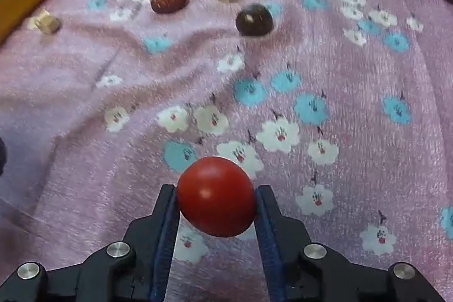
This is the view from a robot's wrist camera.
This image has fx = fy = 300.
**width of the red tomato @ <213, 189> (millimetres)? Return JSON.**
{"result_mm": 29}

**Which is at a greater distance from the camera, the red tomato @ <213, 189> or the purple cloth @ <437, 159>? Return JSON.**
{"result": "purple cloth"}

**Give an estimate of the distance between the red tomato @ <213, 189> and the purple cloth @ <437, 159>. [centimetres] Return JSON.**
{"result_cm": 15.3}

